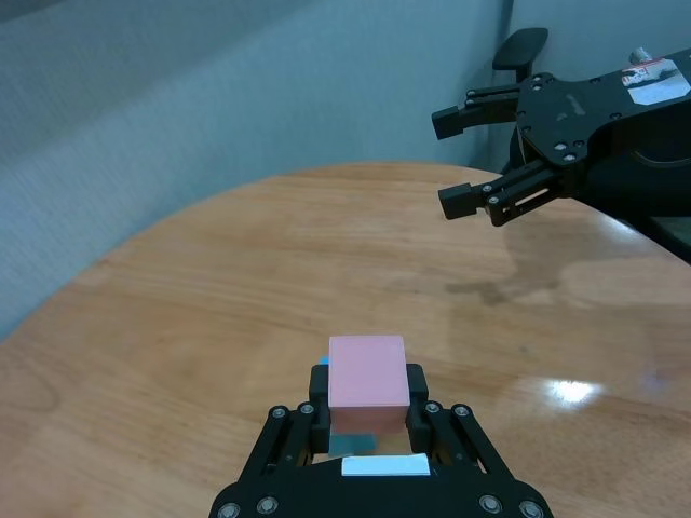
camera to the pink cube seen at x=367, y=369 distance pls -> 16.4 cm
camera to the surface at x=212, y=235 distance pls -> 43.3 cm
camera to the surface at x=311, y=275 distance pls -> 36.7 cm
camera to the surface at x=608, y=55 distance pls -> 103.9 cm
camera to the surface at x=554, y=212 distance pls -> 36.4 cm
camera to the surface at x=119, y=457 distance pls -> 28.0 cm
